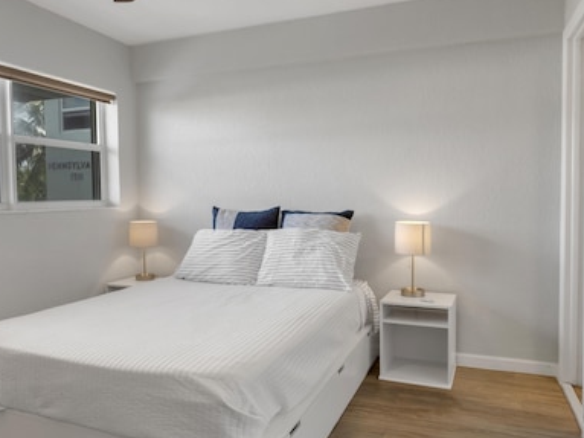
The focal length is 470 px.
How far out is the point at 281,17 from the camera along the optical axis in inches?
139

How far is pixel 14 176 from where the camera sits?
315 centimetres

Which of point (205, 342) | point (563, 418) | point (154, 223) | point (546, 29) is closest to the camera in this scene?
point (205, 342)

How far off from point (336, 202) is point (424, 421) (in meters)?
1.65

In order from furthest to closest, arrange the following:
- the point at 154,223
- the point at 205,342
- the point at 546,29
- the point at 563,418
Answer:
the point at 154,223
the point at 546,29
the point at 563,418
the point at 205,342

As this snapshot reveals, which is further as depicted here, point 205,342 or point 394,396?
point 394,396

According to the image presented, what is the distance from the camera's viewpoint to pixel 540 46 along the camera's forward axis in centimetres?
313

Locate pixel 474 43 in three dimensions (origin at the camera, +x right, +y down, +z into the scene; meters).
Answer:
(1.23, -1.18, 3.25)

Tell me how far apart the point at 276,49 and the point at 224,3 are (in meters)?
0.57

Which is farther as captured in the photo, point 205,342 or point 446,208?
point 446,208

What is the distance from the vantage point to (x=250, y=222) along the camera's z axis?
11.8 ft

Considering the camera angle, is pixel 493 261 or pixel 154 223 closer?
pixel 493 261

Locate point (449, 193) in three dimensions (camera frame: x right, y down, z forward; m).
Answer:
(1.09, -0.18, 3.35)

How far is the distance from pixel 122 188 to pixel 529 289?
10.6ft

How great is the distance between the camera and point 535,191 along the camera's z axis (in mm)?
3173

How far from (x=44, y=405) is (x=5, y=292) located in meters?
1.49

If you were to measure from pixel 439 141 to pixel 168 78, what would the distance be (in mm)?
2312

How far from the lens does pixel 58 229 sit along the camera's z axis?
340 centimetres

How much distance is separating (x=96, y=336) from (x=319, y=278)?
1.48 m

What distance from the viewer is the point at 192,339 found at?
1.97 meters

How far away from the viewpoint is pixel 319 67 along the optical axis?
363 cm

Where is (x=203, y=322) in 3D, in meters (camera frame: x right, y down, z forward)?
(-0.42, 0.49, 2.24)

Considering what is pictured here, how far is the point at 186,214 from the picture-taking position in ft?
13.4
